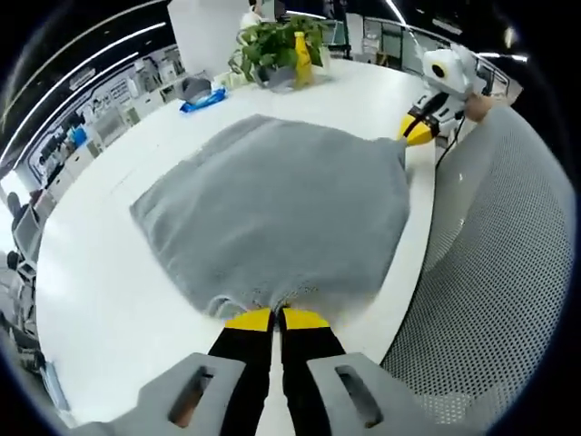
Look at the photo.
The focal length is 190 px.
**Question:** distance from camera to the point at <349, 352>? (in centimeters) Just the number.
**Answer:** 12.7

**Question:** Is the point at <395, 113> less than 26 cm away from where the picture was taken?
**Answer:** Nope

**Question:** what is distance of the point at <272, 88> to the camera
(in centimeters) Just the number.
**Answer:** 52.2

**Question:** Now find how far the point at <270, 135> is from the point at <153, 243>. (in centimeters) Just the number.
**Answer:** 26.5

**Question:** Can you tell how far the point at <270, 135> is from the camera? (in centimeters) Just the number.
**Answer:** 32.9

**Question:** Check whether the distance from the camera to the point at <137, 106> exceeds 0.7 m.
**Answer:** Yep

